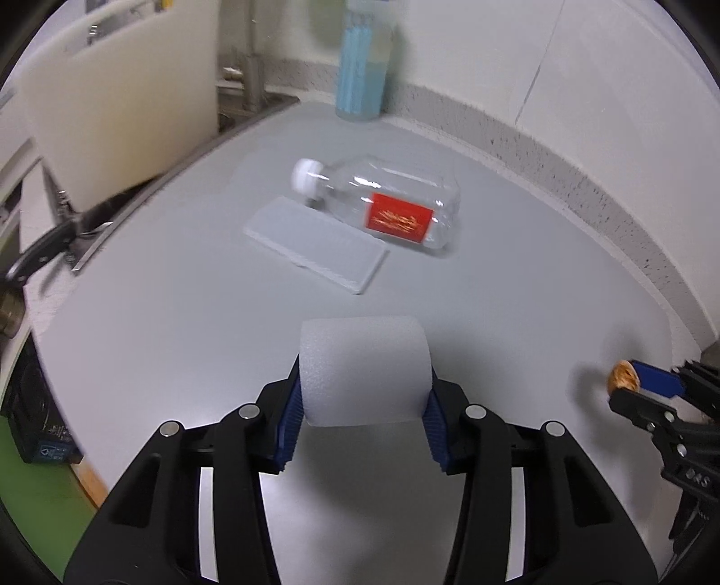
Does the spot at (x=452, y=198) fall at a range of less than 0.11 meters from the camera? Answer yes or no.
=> no
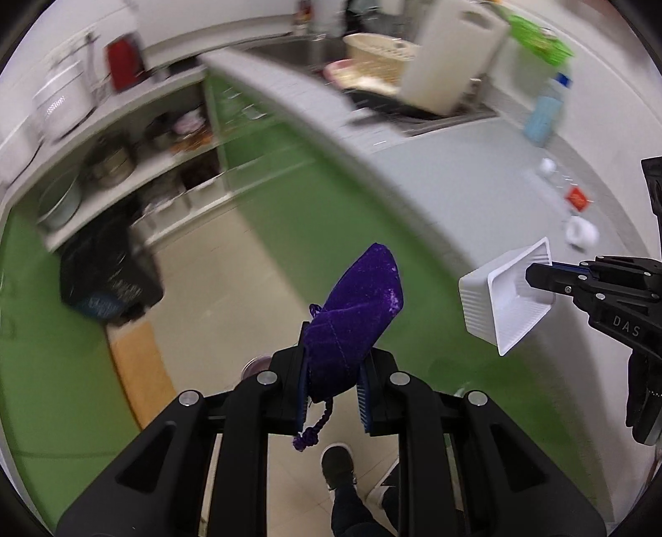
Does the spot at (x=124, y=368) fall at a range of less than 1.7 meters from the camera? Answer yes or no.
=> yes
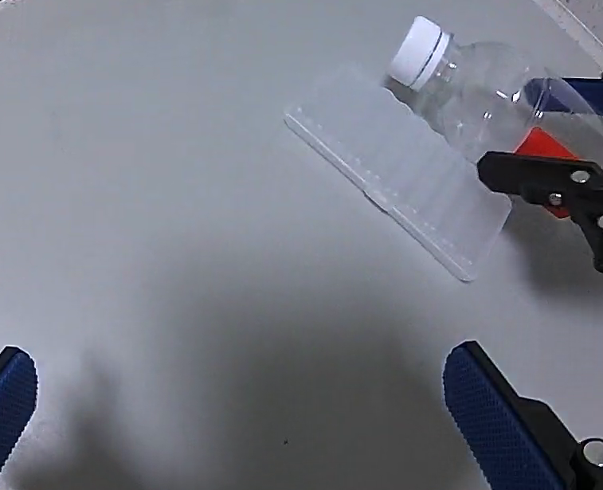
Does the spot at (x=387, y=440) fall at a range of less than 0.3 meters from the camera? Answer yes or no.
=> yes
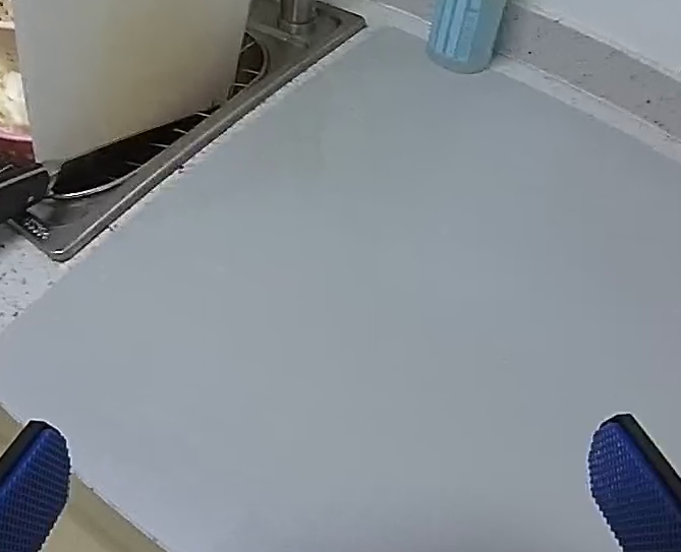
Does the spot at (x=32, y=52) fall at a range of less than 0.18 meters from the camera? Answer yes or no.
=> no
